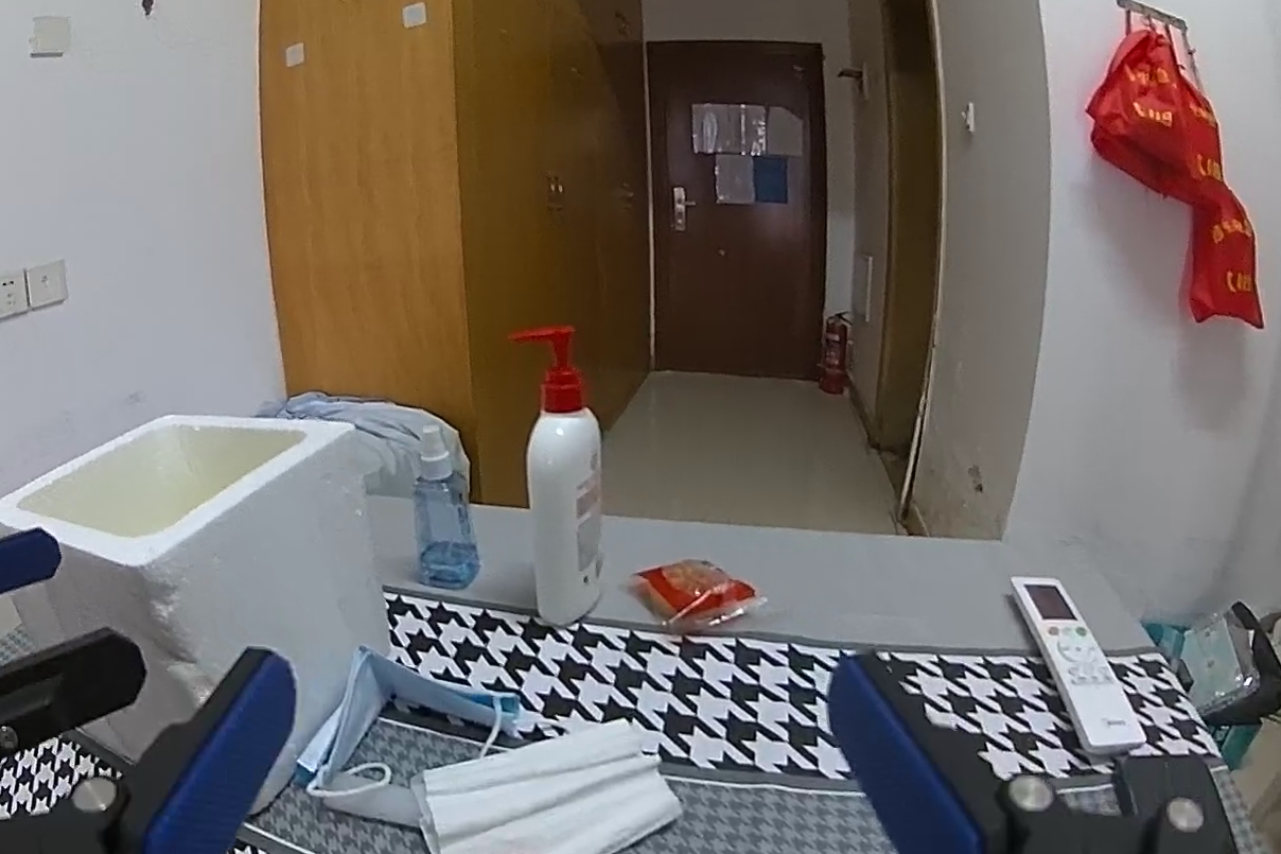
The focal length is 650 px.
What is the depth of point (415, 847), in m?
0.274
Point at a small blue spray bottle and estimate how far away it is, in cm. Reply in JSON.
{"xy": [443, 520], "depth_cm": 48.1}
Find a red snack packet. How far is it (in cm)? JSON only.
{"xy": [690, 589], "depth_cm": 43.7}
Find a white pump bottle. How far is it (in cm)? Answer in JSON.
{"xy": [564, 500], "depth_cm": 40.8}
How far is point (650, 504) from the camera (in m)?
2.309
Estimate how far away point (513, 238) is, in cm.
171.0
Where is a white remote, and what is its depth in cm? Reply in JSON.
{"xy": [1078, 669], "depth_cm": 30.7}
